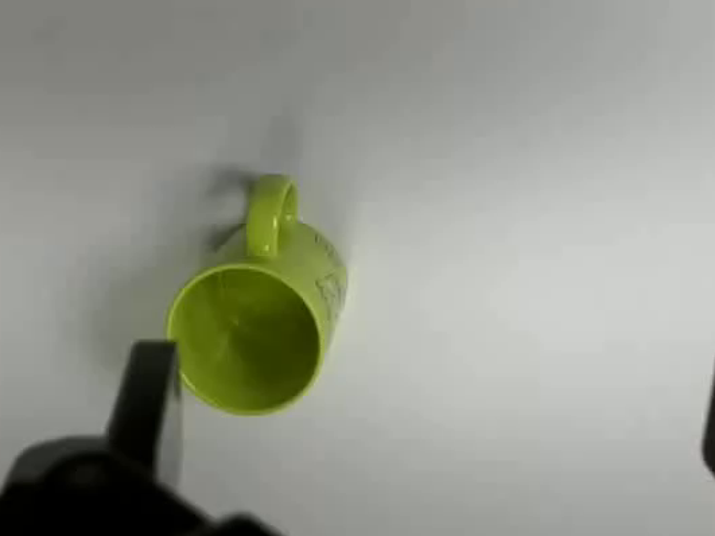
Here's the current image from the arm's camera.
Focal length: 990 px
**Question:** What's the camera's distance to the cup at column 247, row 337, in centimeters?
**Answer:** The cup at column 247, row 337 sits 60.2cm from the camera.

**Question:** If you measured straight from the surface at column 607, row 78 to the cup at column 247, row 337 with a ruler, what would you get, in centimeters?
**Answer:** distance from the surface at column 607, row 78 to the cup at column 247, row 337 is roughly 25.4cm

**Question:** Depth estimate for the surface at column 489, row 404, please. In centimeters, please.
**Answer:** The range from the camera to the surface at column 489, row 404 is 61.5cm.

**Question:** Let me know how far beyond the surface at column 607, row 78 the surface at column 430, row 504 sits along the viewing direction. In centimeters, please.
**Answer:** From the viewpoint, the surface at column 430, row 504 is farther than the surface at column 607, row 78 by approximately 9.6cm.

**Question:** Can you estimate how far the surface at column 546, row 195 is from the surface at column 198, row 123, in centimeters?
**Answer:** As the crow flies, the surface at column 198, row 123 to the surface at column 546, row 195 is 20.5cm.

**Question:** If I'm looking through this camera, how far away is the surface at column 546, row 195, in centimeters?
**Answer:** The camera's distance to the surface at column 546, row 195 comes out to 57.0cm.

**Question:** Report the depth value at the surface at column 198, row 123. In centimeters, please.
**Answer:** The camera sees the surface at column 198, row 123 at a depth of 58.0cm.

